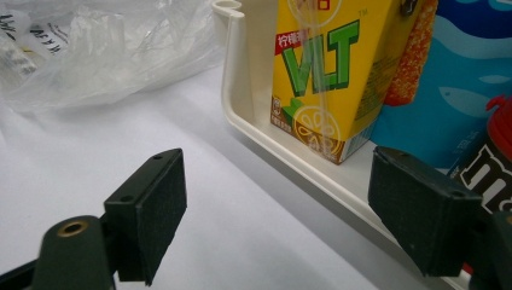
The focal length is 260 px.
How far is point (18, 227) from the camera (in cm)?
13.6
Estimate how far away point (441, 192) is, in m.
0.066
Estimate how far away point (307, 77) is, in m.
0.157
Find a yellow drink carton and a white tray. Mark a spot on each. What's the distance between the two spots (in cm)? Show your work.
Yellow drink carton: at (342, 38), depth ≈ 13.2 cm
White tray: at (244, 46), depth ≈ 15.8 cm
Difference across the image ≈ 5.1 cm
Depth difference = 15.8 - 13.2 = 2.6 cm
Straight-line distance = sqrt(difference across the image^2 + depth difference^2) = sqrt(5.1^2 + 2.6^2) = 5.7 cm
